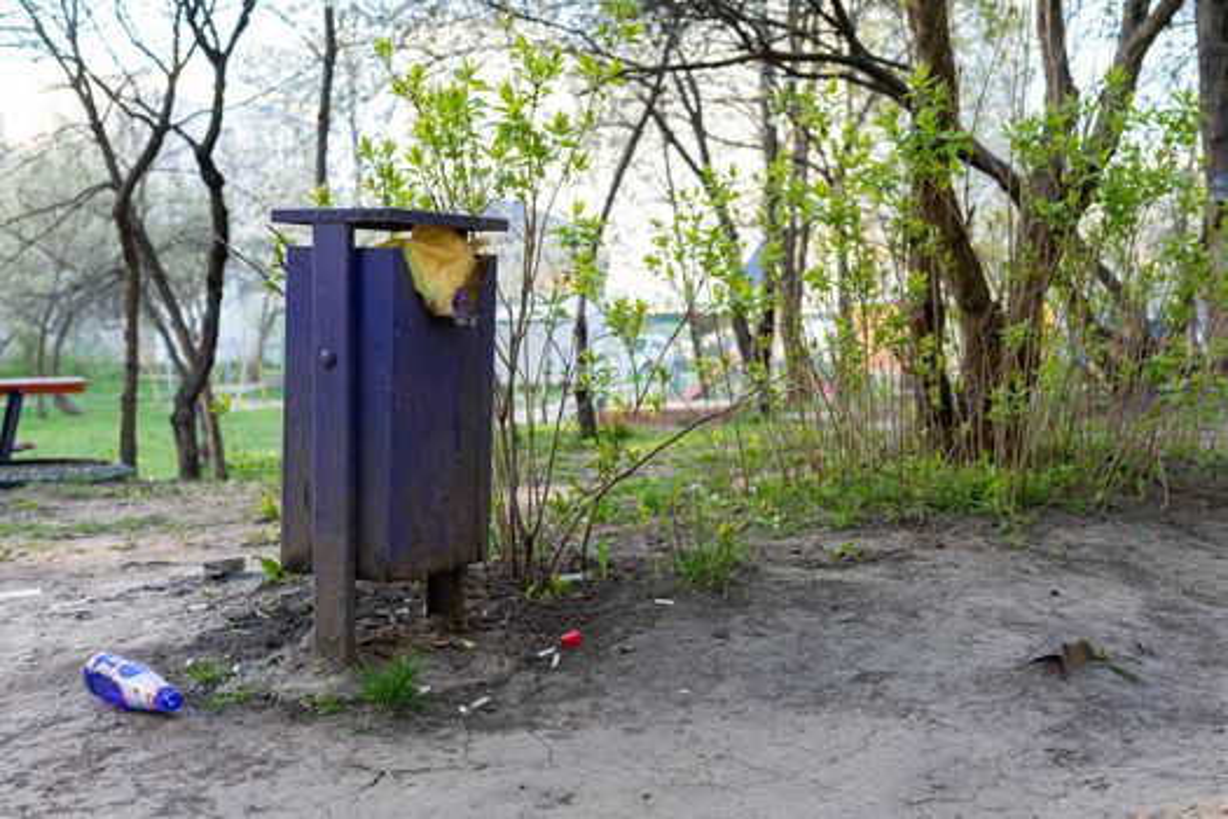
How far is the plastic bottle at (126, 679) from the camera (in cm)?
421.9
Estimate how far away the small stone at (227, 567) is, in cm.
576.6
